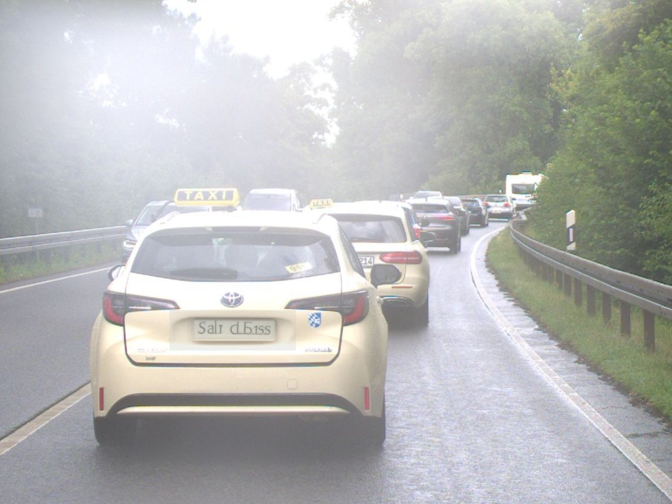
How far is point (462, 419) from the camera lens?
45.1ft

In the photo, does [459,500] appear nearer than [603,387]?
Yes

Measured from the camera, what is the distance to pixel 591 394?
618 inches

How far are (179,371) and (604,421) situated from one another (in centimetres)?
381

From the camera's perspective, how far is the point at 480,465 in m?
11.3

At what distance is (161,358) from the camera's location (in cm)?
1115

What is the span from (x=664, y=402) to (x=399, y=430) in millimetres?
3957

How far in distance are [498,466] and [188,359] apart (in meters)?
1.86

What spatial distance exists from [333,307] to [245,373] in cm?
61

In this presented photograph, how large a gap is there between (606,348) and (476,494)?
8.61 meters

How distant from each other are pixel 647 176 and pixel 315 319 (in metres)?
18.7

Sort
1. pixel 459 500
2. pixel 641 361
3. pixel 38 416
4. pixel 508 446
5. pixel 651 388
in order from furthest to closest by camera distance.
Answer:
pixel 641 361
pixel 651 388
pixel 38 416
pixel 508 446
pixel 459 500

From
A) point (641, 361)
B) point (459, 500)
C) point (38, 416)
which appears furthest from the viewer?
point (641, 361)

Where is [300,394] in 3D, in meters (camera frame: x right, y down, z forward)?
(-0.20, 0.78, 11.06)

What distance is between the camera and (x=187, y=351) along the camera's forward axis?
1113cm

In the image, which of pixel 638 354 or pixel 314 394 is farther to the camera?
pixel 638 354

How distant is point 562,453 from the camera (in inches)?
477

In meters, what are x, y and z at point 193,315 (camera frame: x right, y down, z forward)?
(-0.79, 0.35, 11.09)

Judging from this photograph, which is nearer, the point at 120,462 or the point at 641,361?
the point at 120,462

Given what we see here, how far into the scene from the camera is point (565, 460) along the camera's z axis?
459 inches

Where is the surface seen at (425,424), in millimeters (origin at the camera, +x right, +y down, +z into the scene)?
(598, 1147, 13436)

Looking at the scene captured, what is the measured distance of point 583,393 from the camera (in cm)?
1580

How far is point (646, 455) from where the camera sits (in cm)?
1198
